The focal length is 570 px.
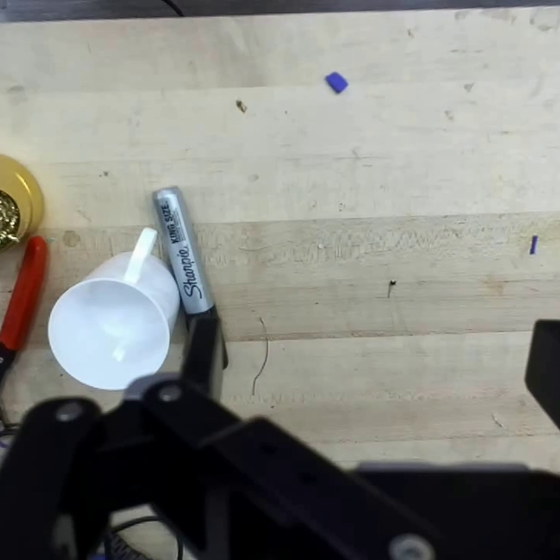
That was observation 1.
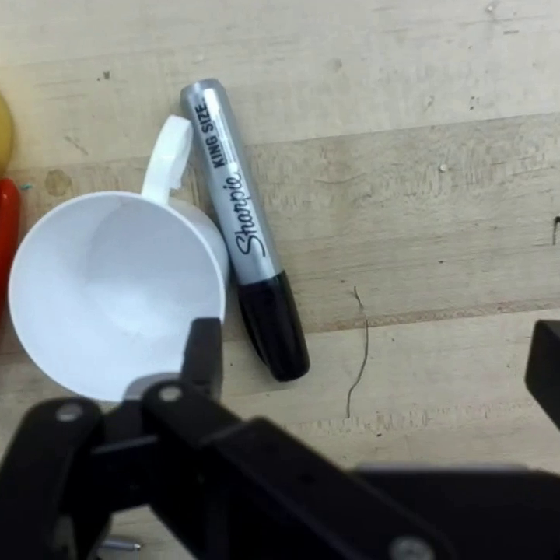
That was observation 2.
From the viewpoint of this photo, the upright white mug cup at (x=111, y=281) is 26.4 cm away.
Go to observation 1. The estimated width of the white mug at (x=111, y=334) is 9.0 cm.
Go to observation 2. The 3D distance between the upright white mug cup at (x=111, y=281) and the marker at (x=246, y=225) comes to 6.9 cm.
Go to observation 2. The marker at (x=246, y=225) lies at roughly 24.9 cm from the camera.
